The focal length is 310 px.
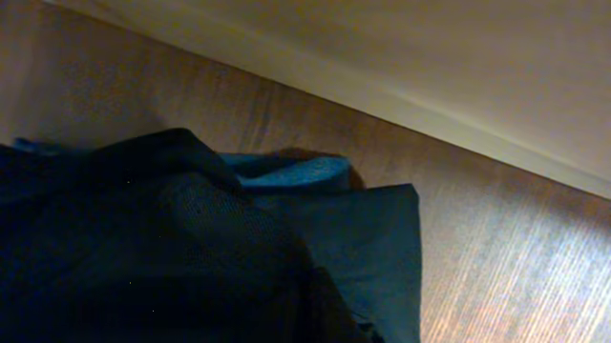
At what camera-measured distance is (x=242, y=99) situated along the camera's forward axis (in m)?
0.276

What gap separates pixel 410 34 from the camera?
249mm

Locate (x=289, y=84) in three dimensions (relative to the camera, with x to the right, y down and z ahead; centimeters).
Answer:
(-1.1, -7.5, 26.9)

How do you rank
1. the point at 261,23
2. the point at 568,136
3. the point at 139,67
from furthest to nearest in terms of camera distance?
1. the point at 139,67
2. the point at 261,23
3. the point at 568,136

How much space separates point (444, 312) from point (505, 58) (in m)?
0.205

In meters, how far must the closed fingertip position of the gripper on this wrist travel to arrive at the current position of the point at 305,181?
0.128

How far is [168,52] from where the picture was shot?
0.950 feet

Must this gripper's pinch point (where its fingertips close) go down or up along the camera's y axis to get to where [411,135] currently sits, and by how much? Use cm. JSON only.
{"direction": "up", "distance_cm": 6.3}

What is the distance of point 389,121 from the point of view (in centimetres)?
25.3

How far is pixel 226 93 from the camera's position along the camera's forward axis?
27.9cm

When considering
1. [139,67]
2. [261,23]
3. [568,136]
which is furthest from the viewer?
[139,67]

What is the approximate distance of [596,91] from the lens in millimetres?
225

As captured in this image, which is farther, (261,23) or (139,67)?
(139,67)

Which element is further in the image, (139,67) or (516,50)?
(139,67)

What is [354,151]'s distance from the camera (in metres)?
0.258

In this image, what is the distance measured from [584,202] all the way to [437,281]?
0.122 m

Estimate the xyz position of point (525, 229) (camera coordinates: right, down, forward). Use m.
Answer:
(0.171, 0.045, 0.235)

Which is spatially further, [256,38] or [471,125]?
[256,38]

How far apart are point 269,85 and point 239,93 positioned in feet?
0.096

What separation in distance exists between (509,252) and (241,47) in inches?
11.00

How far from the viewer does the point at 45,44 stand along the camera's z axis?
317 millimetres

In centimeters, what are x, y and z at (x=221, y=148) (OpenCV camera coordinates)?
(-7.4, -2.0, 28.1)

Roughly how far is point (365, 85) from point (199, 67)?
0.497 ft

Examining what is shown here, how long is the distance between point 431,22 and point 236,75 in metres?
0.168

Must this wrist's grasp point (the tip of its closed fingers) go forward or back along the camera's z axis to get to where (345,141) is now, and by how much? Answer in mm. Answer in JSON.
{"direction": "forward", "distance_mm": 164}

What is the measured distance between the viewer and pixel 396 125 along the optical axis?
0.826ft

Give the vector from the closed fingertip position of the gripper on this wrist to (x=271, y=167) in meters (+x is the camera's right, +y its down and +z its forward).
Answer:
(-0.026, -0.038, 0.170)
